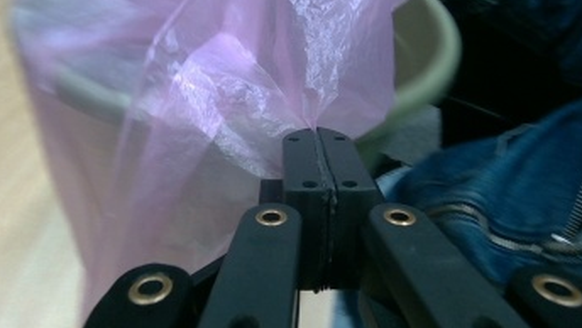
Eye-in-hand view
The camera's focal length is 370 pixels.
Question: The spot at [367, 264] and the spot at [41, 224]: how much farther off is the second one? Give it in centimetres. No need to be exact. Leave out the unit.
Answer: 22

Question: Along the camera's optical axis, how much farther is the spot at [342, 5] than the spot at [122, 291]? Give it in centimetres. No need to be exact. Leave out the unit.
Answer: 9

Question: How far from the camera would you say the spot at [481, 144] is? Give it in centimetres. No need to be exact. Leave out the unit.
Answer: 38

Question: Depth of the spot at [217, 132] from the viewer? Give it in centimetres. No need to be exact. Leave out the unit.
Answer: 12

